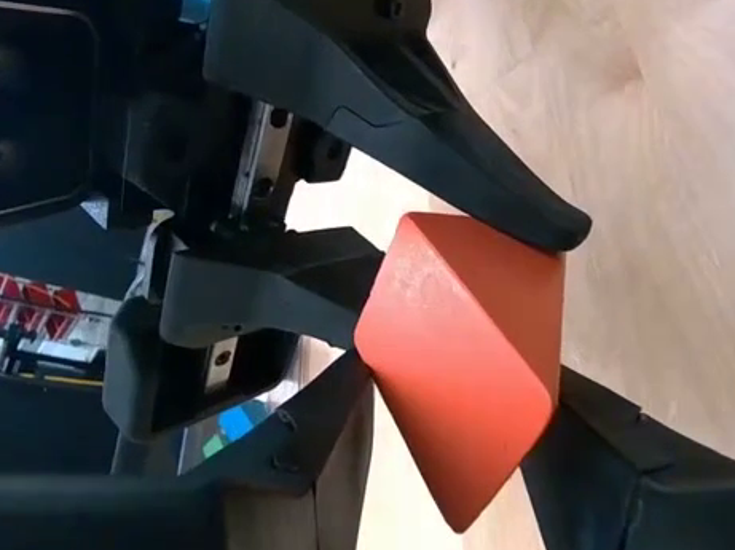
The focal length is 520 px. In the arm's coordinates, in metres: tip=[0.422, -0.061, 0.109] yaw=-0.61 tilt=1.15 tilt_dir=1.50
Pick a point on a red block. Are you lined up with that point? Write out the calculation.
Red block: at (461, 322)
Spot straight below the gripper: (688, 455)
Offset right in the picture ≈ 0.024 m, ignoring height (the point only appears left of the landing spot because of the viewpoint)
Offset up in the picture ≈ -0.004 m
Picture right, in the arm's axes = (cos(yaw), sin(yaw)) = (cos(-0.61), sin(-0.61)) = (0.820, -0.573)
Picture up, in the arm's axes = (-sin(yaw), cos(yaw)) = (0.573, 0.820)
Move = offset right * picture right + offset up * picture up = 0.024 * (0.820, -0.573) + (-0.004) * (0.573, 0.820) = (0.017, -0.017) m
Target = tip + move = (0.422, -0.061) + (0.017, -0.017) = (0.439, -0.078) m
Distance to move = sqrt(0.017^2 + (-0.017)^2) = 0.024 m
Lined up (within 0.02 m)? 0.024 >= 0.02, so no
